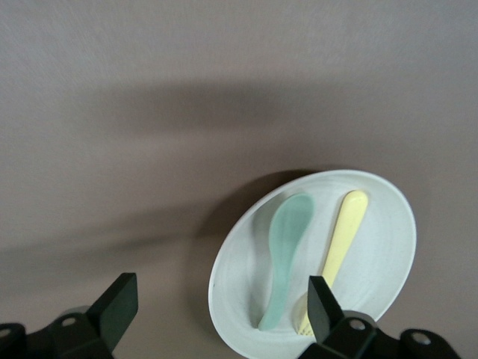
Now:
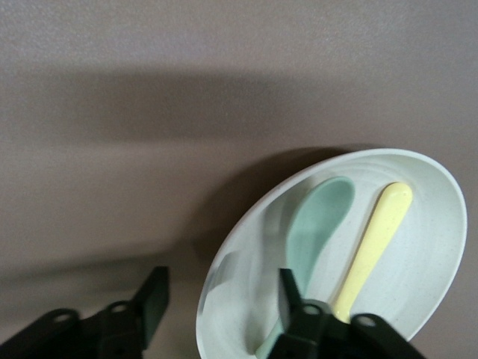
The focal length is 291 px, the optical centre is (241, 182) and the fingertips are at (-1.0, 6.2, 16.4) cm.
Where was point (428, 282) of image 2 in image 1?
[394, 266]
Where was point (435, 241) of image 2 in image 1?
[395, 234]
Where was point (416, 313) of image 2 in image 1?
[388, 291]
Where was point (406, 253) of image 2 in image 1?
[374, 244]
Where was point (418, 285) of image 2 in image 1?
[387, 269]
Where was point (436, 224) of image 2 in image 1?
[393, 220]
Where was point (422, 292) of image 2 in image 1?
[391, 274]
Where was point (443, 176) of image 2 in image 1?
[388, 188]
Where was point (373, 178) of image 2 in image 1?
[335, 189]
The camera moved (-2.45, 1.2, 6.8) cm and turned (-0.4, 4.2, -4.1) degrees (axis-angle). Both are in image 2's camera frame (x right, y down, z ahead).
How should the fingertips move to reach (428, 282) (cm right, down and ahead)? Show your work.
Match in image 1: (394, 266)
Lens distortion: small
Corrected for the turn = (394, 266) rotated by (0.4, -4.2, 4.1) degrees = (361, 271)
Shift in x = 361 - 428 = -67 px
Pixels from centre = 361 - 241 = 120 px
Depth = (focal length * move right - pixels from centre * move ahead) / shift = (291 * (-2.45) - 120 * 6.8) / (-67) = (-712.95 - 816) / (-67) = -1528.95 / (-67) = 22.8 cm
Right of the camera ~ 14.9 cm
Down from the camera ~ 7.9 cm
From the fingertips = (right, down, depth) - fingertips = (14.9, 7.9, 22.8) - (-1.0, 6.2, 16.4) = (15.9, 1.7, 6.4) cm
If I closed now, would that point be between the fingertips? no
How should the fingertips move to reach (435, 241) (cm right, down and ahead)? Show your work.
Match in image 1: (395, 234)
Lens distortion: small
Corrected for the turn = (395, 234) rotated by (0.4, -4.2, 4.1) degrees = (365, 240)
Shift in x = 365 - 435 = -70 px
Pixels from centre = 365 - 241 = 124 px
Depth = (focal length * move right - pixels from centre * move ahead) / shift = (291 * (-2.45) - 124 * 6.8) / (-70) = (-712.95 - 843.2) / (-70) = -1556.15 / (-70) = 22.2 cm
Right of the camera ~ 15.0 cm
Down from the camera ~ 4.6 cm
From the fingertips = (right, down, depth) - fingertips = (15.0, 4.6, 22.2) - (-1.0, 6.2, 16.4) = (16.0, -1.6, 5.8) cm
If I closed now, would that point be between the fingertips? no
